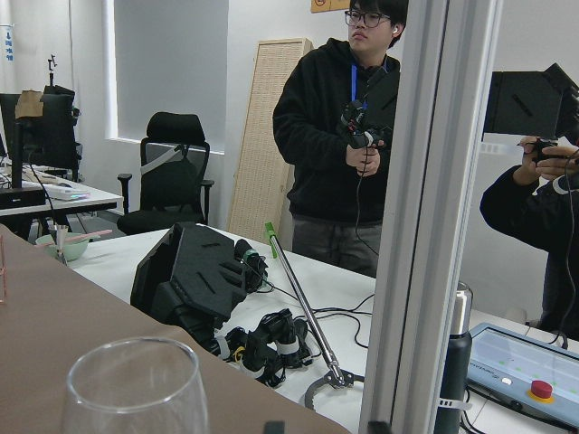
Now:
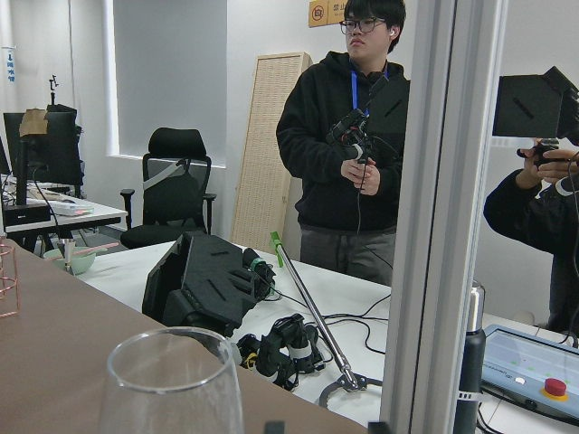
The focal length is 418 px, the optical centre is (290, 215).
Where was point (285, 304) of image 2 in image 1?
[276, 296]
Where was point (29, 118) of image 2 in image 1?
[24, 100]
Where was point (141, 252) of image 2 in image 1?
[135, 239]
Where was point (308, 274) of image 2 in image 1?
[300, 266]
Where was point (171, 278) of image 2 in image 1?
[160, 269]
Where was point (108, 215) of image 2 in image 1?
[103, 200]
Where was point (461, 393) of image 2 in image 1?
[442, 400]
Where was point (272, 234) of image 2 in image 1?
[267, 225]
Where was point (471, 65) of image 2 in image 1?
[462, 69]
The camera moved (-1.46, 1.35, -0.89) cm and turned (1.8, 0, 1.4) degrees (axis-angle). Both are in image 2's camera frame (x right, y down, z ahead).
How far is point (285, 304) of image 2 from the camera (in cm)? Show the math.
Same point in image 1: (276, 296)
Lens distortion: small
Corrected for the turn = (276, 296) rotated by (-1.8, 0, -1.4) degrees = (278, 310)
Shift in x = 278 - 285 = -7 px, too small to triangulate
Depth ≈ 103.5 cm
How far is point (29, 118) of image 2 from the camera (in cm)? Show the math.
Same point in image 1: (24, 100)
Lens distortion: small
Corrected for the turn = (24, 100) rotated by (-1.8, 0, -1.4) degrees = (24, 120)
Shift in x = 24 - 29 = -5 px, too small to triangulate
Depth ≈ 187.1 cm
